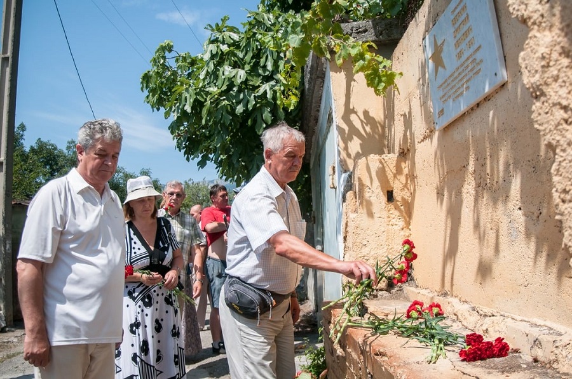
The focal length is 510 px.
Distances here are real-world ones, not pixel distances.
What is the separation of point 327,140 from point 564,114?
4010mm

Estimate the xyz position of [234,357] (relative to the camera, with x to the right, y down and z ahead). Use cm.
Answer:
(-28, 92, 279)

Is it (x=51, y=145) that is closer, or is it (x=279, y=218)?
(x=279, y=218)

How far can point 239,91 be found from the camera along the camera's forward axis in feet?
20.4

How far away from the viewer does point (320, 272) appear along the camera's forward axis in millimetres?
6824

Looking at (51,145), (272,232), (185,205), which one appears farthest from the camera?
(51,145)

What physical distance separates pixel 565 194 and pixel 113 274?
6.79 ft

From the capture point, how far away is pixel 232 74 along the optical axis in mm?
6145

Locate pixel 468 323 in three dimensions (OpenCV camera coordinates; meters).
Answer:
(0.91, 0.67, 2.53)

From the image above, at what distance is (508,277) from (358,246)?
4.89 ft

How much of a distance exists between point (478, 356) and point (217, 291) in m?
4.13

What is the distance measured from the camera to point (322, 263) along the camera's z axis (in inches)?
95.1

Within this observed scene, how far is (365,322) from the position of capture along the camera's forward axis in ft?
8.98

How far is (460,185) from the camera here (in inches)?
108

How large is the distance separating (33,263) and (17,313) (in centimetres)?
730

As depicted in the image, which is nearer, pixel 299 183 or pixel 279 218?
pixel 279 218

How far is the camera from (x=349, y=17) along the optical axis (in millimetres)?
4414

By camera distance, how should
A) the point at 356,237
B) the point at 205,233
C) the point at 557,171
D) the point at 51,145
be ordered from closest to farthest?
the point at 557,171, the point at 356,237, the point at 205,233, the point at 51,145

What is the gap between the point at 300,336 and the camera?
21.8ft

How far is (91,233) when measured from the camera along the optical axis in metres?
2.49

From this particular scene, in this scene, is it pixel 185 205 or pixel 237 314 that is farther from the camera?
pixel 185 205

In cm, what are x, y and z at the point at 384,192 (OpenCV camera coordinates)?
(71, 2, 367)

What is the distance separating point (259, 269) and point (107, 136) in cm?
106
